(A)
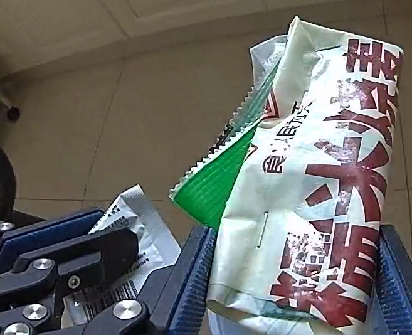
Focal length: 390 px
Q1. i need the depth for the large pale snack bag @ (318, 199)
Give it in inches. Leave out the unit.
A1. 4.5

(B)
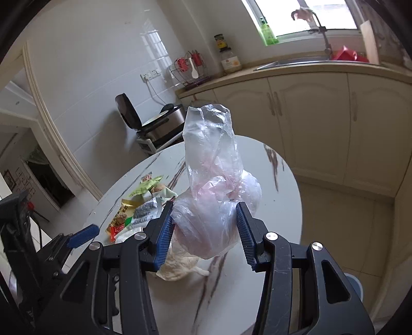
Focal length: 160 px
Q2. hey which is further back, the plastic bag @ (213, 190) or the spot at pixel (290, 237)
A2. spot at pixel (290, 237)

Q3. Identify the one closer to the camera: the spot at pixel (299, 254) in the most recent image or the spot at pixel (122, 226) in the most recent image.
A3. spot at pixel (299, 254) in the most recent image

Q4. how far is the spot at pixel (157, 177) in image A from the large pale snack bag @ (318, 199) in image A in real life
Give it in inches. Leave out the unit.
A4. 31.1

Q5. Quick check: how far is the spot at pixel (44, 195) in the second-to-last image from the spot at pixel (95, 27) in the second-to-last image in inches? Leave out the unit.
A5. 19.2

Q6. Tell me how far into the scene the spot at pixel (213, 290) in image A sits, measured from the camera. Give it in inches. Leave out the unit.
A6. 4.4

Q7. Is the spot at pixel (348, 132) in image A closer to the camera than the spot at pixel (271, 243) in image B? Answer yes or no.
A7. No.

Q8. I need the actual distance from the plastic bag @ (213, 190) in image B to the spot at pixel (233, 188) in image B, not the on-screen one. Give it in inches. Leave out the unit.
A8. 0.7

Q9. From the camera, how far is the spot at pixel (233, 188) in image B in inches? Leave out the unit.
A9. 5.0

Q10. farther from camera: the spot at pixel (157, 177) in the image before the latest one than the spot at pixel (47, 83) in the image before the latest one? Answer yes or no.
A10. No.

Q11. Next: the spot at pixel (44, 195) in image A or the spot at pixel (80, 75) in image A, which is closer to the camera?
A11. spot at pixel (44, 195) in image A

